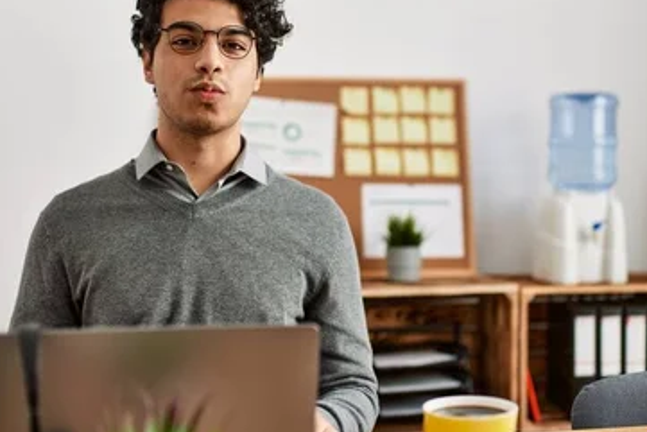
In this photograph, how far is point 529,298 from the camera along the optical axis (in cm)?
295

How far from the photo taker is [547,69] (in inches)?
127

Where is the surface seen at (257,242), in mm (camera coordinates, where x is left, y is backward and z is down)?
(114, -1842, 47)

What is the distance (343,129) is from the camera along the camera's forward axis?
10.2 feet

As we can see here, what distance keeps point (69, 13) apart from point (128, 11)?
0.16 m

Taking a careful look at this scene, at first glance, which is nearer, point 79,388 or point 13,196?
point 79,388

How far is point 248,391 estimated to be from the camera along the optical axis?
1.05 meters

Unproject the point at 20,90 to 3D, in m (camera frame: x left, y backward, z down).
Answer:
(0.84, -3.00, -0.35)

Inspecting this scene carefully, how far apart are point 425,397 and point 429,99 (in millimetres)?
876

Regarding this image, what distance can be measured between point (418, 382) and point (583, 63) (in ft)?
3.75

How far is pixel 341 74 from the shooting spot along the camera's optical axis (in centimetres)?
314

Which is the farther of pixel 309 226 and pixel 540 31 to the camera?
pixel 540 31

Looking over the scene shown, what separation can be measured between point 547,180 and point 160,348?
2381mm

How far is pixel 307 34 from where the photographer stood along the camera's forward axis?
3.11 meters

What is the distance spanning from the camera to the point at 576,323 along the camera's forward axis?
290cm

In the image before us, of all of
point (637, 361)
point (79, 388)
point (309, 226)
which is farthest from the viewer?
point (637, 361)

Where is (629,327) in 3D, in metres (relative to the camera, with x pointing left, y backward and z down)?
(-0.86, -2.93, 0.31)

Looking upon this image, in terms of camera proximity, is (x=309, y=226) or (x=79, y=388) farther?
(x=309, y=226)

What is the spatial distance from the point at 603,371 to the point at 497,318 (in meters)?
0.33

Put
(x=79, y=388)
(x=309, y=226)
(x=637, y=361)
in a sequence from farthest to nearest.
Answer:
1. (x=637, y=361)
2. (x=309, y=226)
3. (x=79, y=388)

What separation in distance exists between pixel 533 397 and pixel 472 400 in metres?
1.81

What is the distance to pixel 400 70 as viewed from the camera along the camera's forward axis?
125 inches

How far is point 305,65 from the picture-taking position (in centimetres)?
312
